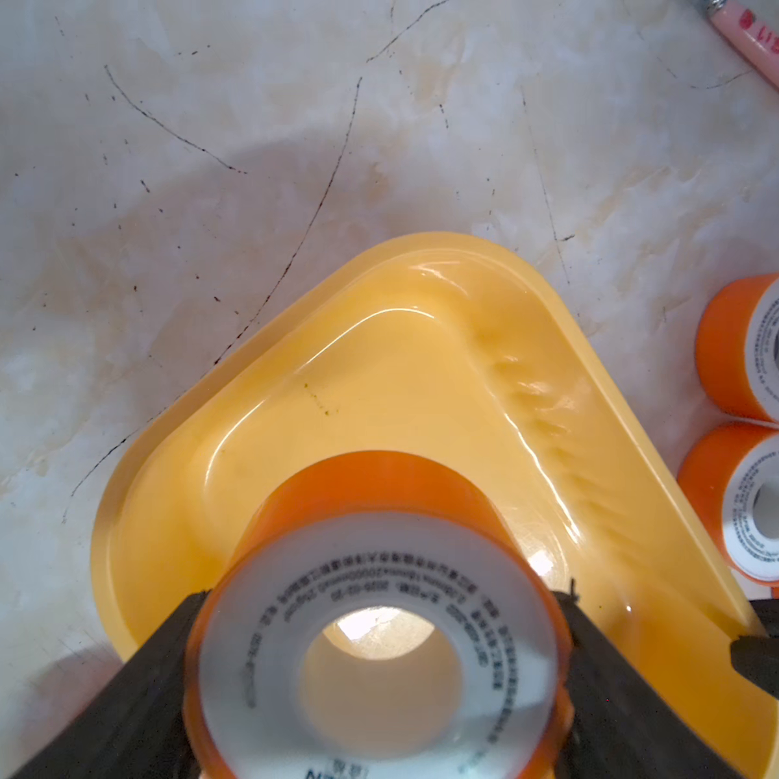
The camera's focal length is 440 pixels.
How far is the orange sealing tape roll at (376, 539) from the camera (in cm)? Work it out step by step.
Physical size ≈ 5.9 cm
Edge pixels: (199, 615), (561, 615)
Apparent size = 561 - 199 = 362 px
Depth = focal length * physical size / apparent size = 440 * 5.9 / 362 = 7.2 cm
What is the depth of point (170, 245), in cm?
17.3
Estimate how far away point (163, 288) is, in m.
0.174
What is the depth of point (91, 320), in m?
0.171
